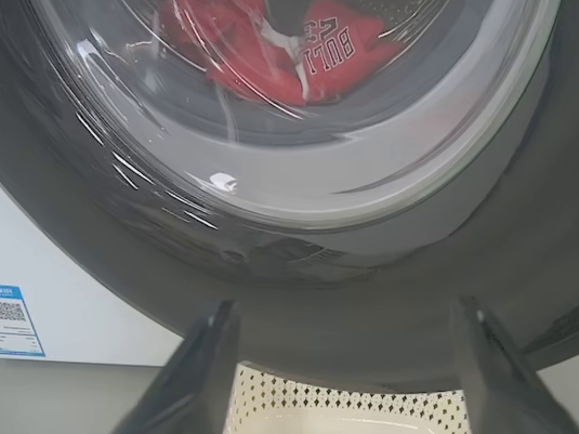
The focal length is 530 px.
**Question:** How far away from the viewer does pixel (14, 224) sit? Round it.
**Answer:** 48 cm

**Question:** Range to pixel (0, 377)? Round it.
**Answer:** 61 cm

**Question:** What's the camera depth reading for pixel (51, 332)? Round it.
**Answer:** 57 cm

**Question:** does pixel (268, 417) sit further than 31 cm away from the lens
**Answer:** yes

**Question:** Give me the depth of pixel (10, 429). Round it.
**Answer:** 55 cm

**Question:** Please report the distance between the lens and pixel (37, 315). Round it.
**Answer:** 55 cm

